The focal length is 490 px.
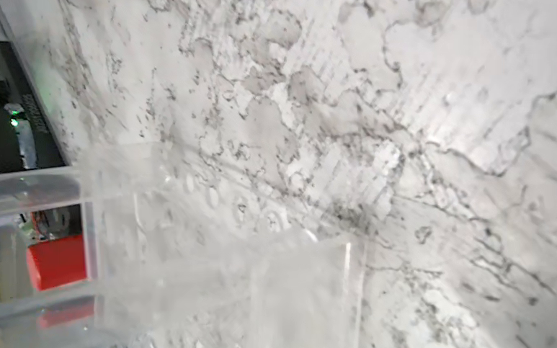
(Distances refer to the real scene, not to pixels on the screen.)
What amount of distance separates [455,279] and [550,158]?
36 millimetres

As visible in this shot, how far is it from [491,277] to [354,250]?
0.043 m

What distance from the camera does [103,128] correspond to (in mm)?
292

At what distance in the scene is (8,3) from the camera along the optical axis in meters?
0.427

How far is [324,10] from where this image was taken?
13.7 cm

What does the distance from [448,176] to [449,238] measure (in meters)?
0.014

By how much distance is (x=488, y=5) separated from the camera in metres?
0.099

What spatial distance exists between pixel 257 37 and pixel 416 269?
88 millimetres

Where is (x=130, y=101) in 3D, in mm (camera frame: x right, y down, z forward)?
(-74, -34, 255)

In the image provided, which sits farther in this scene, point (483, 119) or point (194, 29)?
point (194, 29)

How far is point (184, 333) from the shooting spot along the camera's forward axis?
244 mm

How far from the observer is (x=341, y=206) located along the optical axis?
0.465 ft

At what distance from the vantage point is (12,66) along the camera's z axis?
0.423 meters

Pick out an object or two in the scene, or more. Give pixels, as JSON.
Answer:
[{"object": "clear rack", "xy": [294, 319]}]

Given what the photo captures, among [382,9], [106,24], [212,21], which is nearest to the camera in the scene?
[382,9]

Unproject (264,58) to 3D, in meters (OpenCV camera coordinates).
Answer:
(-0.004, -0.035, 0.162)

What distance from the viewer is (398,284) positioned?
0.128 metres

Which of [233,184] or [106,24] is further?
[106,24]
